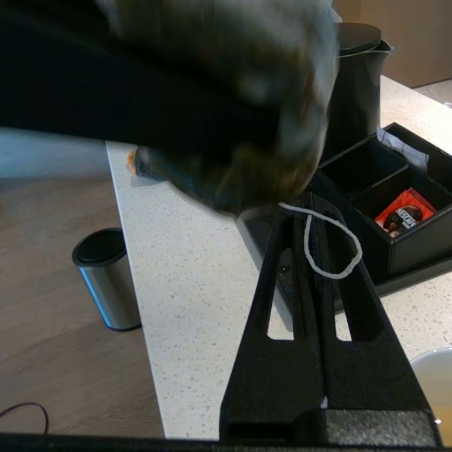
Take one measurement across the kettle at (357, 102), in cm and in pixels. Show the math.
Physical size: about 14.8 cm
Endpoints: (352, 146), (368, 24)
Size in pixels = sqrt((368 - 352)^2 + (146 - 24)^2) = 123 px
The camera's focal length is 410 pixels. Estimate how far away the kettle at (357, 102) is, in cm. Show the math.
Distance from the camera = focal length * physical size / size in pixels = 410 * 14.8 / 123 = 49.3 cm
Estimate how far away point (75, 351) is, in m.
1.43
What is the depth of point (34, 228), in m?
2.07
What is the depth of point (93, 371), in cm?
135.9
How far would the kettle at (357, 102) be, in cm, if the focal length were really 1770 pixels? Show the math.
Distance from the camera = focal length * physical size / size in pixels = 1770 * 14.8 / 123 = 213.0 cm
